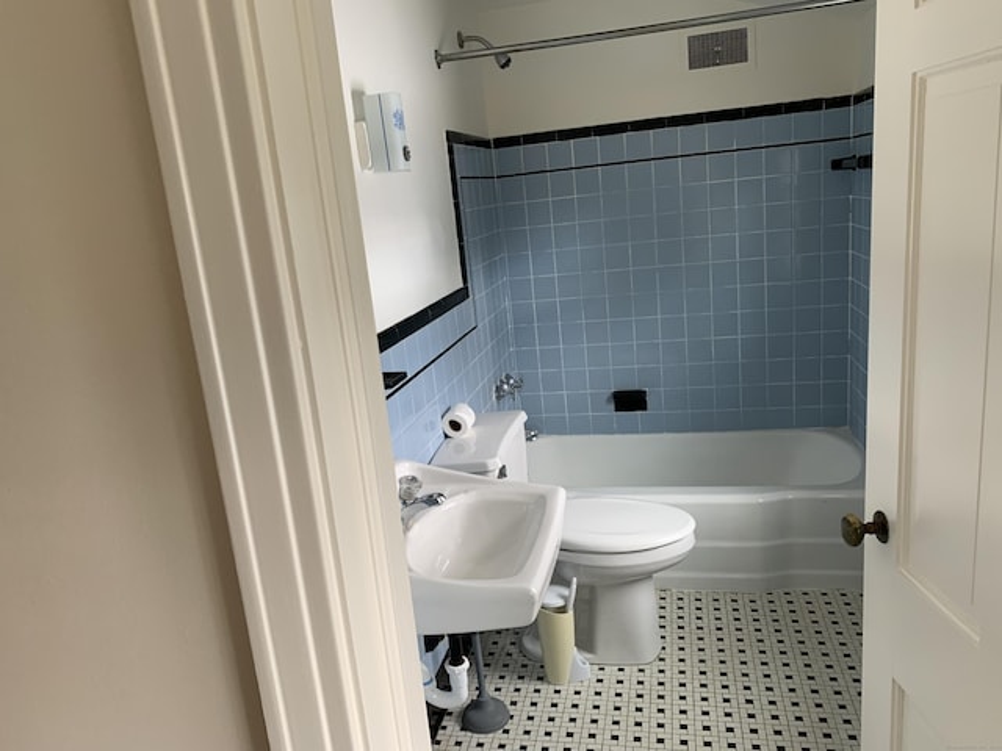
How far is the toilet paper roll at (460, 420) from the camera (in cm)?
243.9
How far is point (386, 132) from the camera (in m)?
1.983
